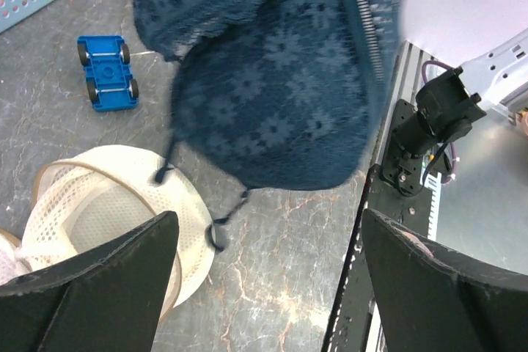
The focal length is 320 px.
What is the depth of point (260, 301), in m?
0.366
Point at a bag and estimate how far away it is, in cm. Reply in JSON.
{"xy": [118, 198], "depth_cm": 36.3}
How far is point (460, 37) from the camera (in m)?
0.683
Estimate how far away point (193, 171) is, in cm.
41.0
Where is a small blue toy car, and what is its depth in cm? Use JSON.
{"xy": [108, 71], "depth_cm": 40.3}
